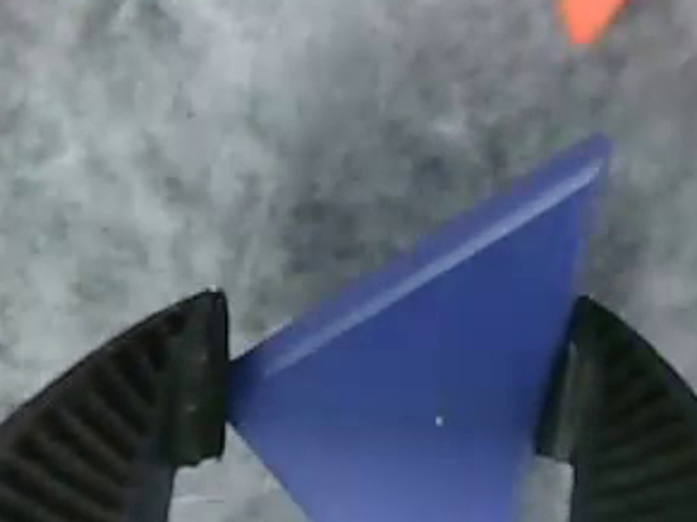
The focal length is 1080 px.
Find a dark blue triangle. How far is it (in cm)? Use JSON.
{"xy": [429, 413], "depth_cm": 11.6}
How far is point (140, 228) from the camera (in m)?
0.13
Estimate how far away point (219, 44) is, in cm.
11.8
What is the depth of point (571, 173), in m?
0.11
